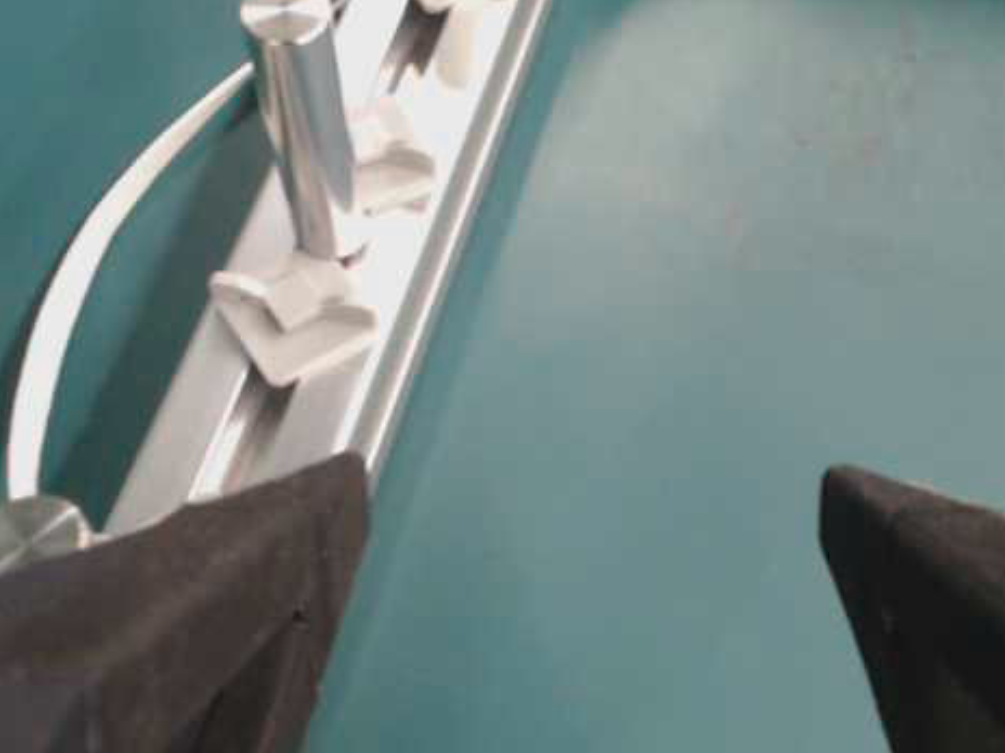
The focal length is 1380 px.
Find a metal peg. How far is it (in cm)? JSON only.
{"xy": [286, 11], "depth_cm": 17.1}
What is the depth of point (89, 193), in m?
0.26
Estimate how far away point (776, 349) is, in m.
0.25
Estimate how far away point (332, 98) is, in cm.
18.3
